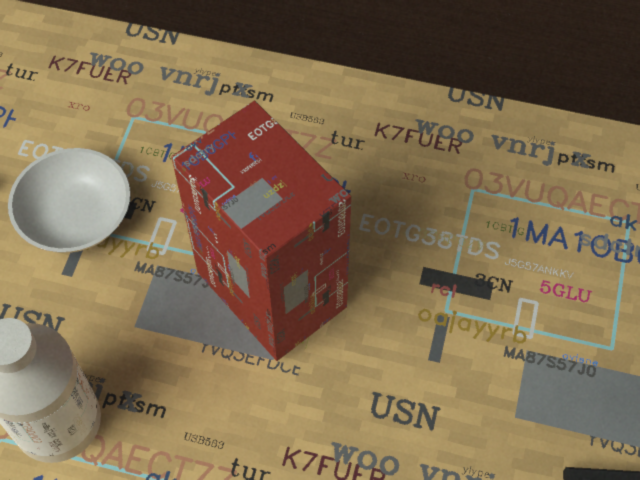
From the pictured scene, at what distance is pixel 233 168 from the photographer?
0.663 metres

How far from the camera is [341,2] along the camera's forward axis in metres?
1.955

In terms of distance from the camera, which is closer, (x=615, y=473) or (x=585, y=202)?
(x=615, y=473)

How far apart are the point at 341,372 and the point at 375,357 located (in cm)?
2.7

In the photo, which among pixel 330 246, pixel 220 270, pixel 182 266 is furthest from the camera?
pixel 182 266

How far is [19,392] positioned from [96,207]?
21.9cm

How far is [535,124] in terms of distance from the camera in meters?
0.872

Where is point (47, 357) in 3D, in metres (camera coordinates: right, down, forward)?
(-0.166, 0.071, 0.653)

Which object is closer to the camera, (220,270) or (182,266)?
(220,270)

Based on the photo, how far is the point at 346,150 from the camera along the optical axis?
0.861 meters

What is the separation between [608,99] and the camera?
184.7cm

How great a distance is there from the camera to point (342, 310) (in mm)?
791

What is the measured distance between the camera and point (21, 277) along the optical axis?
2.647 ft

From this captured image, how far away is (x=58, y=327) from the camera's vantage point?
2.581 feet

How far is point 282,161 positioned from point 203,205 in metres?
0.058

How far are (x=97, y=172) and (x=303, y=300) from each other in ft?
0.720

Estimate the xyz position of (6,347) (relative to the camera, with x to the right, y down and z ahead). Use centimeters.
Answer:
(-18.4, 6.3, 63.0)
